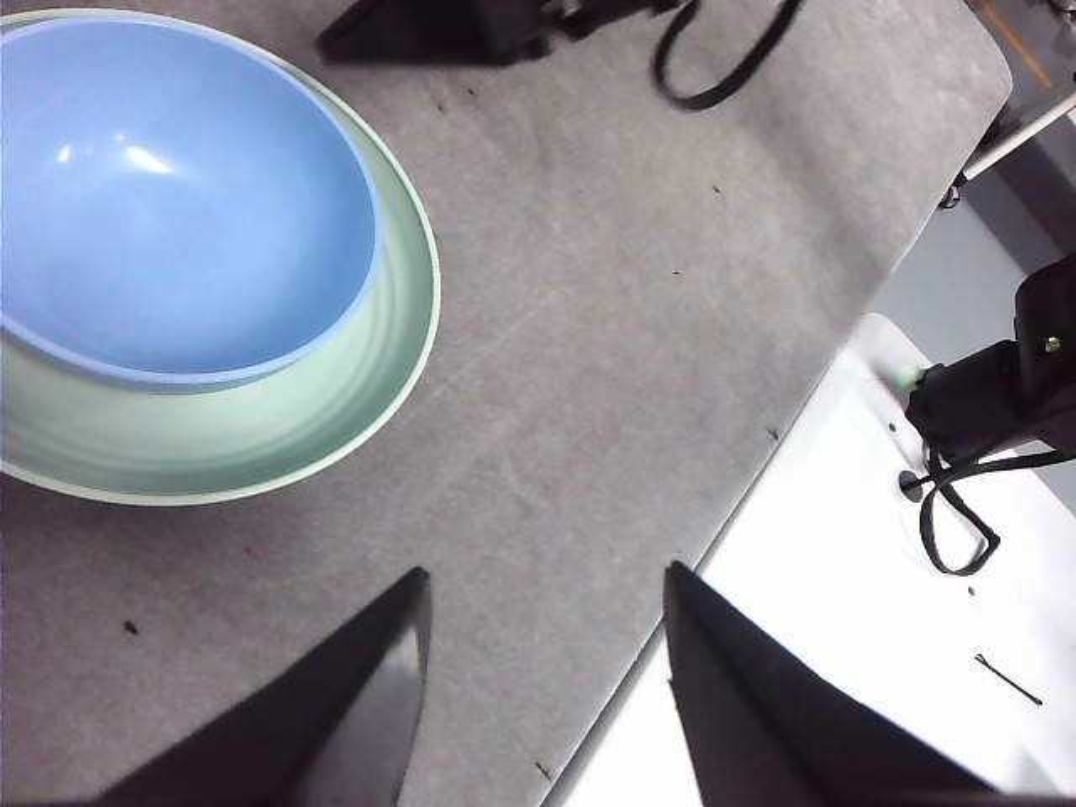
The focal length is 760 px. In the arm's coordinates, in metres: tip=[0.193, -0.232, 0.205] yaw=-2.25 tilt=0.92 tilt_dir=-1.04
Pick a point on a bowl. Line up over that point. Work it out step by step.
Bowl: at (170, 192)
Where the gripper would land: (333, 710)
Error right in the image ≈ -0.089 m
Error up in the image ≈ 0.168 m
Image right, in the arm's axes = (cos(yaw), sin(yaw)) = (cos(-2.25), sin(-2.25)) = (-0.628, -0.778)
Image up, in the arm's axes = (-sin(yaw), cos(yaw)) = (0.778, -0.628)
Move = error right × image right + error up × image up = -0.089 × (-0.628, -0.778) + 0.168 × (0.778, -0.628) = (0.187, -0.036) m
Target = tip + move = (0.193, -0.232) + (0.187, -0.036) = (0.380, -0.268) m
Length of the move = √(0.187² + (-0.036)²) = 0.190 m
Already lined up (within 0.02 m)? 0.190 ≥ 0.02, so no
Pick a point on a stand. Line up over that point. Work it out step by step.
Stand: at (984, 406)
Where the gripper would land: (333, 710)
Error right in the image ≈ 0.345 m
Error up in the image ≈ 0.177 m
Image right, in the arm's axes = (cos(yaw), sin(yaw)) = (cos(-2.25), sin(-2.25)) = (-0.628, -0.778)
Image up, in the arm's axes = (-sin(yaw), cos(yaw)) = (0.778, -0.628)
Move = error right × image right + error up × image up = 0.345 × (-0.628, -0.778) + 0.177 × (0.778, -0.628) = (-0.079, -0.380) m
Target = tip + move = (0.193, -0.232) + (-0.079, -0.380) = (0.114, -0.612) m
Length of the move = √((-0.079)² + (-0.380)²) = 0.388 m
Already lined up (within 0.02 m)? 0.388 ≥ 0.02, so no
